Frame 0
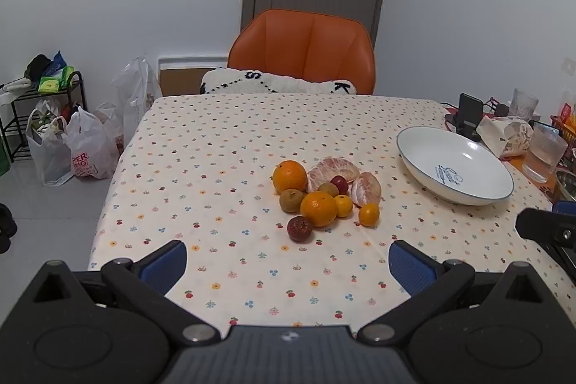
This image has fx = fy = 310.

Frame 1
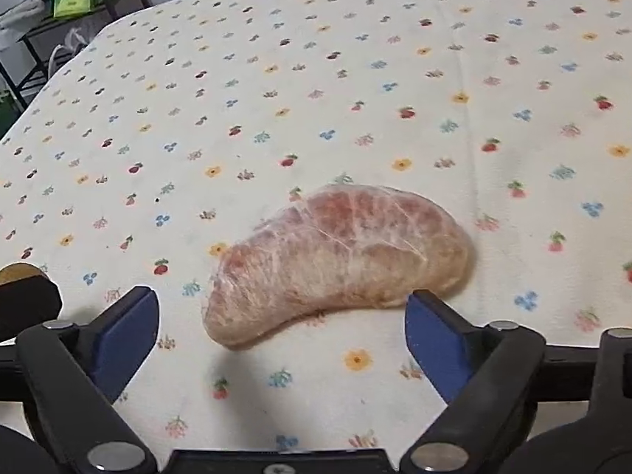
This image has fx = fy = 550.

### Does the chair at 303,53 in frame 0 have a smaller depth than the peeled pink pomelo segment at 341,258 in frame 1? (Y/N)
N

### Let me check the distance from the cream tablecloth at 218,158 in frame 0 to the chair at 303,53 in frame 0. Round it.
27 in

